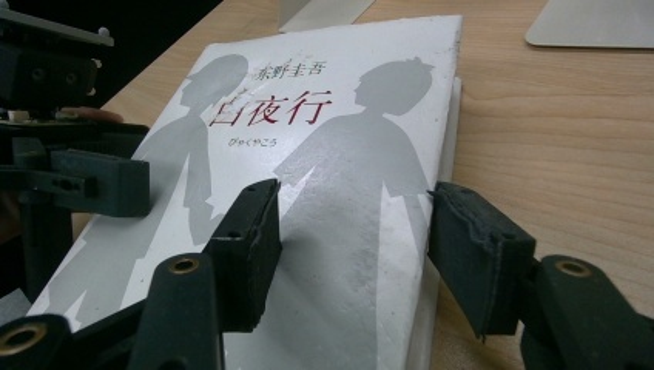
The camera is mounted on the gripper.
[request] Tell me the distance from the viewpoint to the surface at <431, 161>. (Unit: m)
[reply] 0.101 meters.
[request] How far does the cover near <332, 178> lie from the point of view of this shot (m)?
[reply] 0.114 meters.
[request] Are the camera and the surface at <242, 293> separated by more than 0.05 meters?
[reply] Yes.
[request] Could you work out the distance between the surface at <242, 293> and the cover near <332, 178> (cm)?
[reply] 5.5 centimeters.
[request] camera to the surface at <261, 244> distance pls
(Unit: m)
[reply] 0.075 meters.
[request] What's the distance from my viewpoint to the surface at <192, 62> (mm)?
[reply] 395 millimeters.
